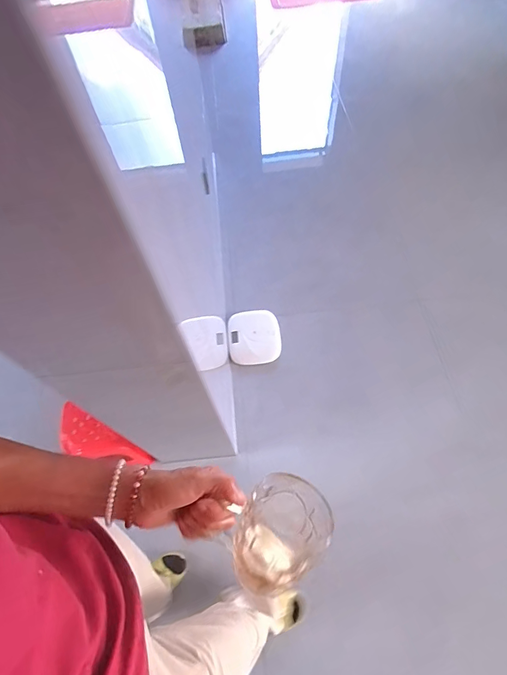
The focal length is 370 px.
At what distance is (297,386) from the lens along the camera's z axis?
4.542 feet

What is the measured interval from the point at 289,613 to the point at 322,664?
0.634 ft

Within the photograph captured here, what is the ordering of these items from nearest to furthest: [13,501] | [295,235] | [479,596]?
[13,501], [479,596], [295,235]

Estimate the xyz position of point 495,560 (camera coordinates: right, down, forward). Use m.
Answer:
(0.732, 0.677, 1.112)

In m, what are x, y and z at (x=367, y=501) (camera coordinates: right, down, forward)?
(0.390, 0.559, 1.254)

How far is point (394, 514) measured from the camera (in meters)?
1.220

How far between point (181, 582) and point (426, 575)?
29.47 inches

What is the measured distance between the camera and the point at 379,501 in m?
1.247

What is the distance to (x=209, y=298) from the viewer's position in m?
1.906

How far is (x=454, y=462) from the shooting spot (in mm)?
1255

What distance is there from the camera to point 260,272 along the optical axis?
74.04 inches

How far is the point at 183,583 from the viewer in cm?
109.7

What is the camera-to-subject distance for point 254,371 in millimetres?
1411

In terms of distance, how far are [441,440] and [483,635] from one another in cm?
55.0

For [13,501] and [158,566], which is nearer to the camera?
[13,501]

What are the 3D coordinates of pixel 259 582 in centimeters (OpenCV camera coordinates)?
(0.6, 21.9, 32.8)

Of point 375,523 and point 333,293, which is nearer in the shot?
point 375,523

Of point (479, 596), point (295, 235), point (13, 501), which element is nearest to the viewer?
point (13, 501)

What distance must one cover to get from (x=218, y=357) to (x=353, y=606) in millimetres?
918

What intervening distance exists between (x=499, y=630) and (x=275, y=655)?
0.648m

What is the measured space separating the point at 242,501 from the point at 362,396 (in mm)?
1076

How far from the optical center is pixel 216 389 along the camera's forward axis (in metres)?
1.379

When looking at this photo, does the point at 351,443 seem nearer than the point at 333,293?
Yes
